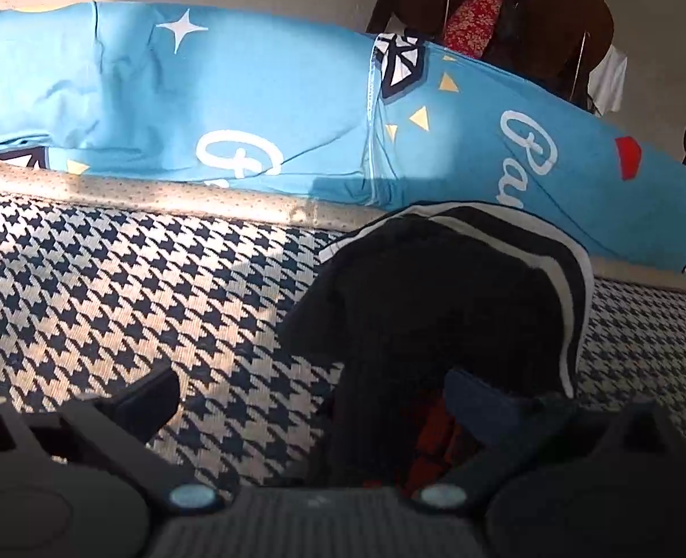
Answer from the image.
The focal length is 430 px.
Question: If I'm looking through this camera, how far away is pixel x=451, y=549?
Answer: 0.049m.

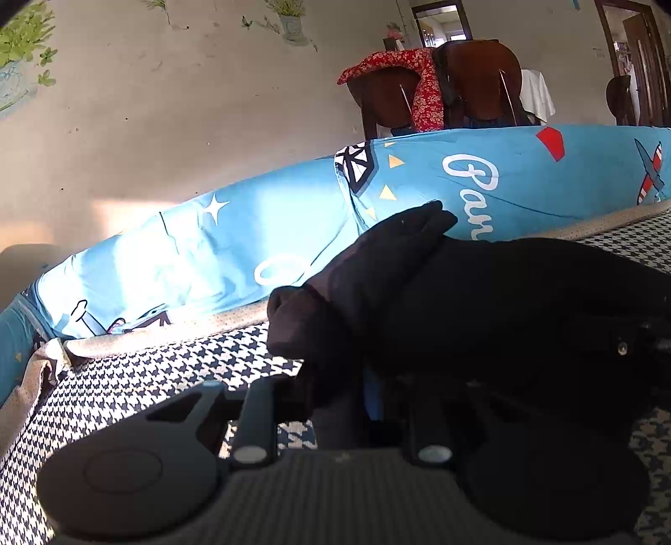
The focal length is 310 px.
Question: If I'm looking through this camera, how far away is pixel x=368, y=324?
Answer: 0.164m.

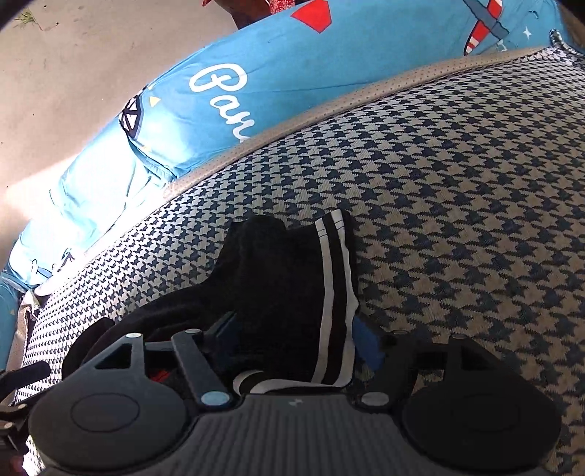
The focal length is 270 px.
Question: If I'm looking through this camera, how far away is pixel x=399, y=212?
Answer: 0.216m.

